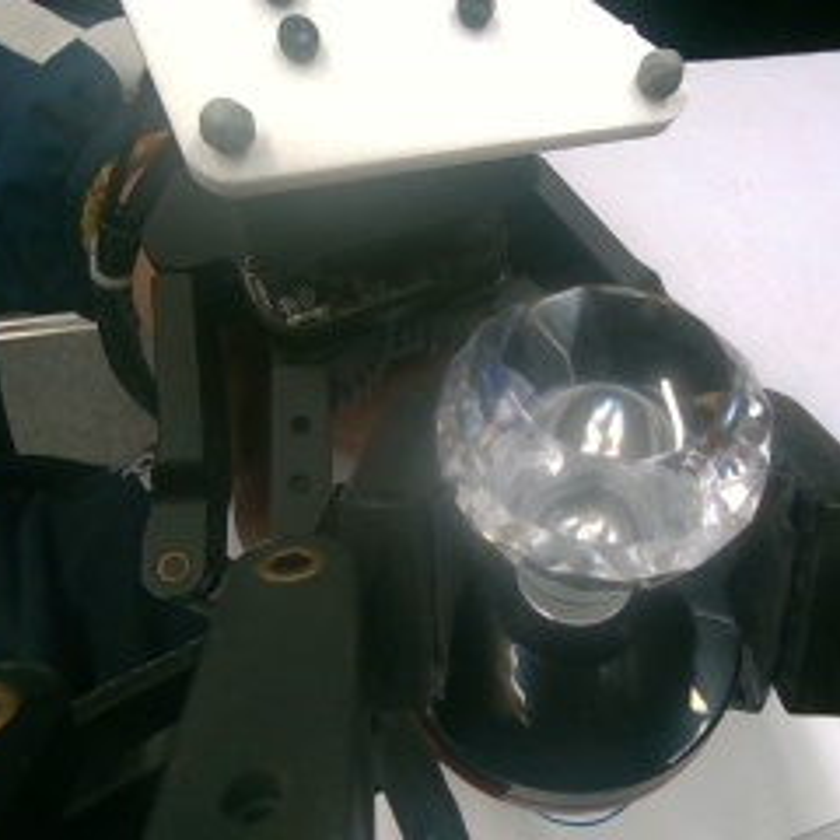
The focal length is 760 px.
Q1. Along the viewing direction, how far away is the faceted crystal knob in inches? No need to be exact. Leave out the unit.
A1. 3

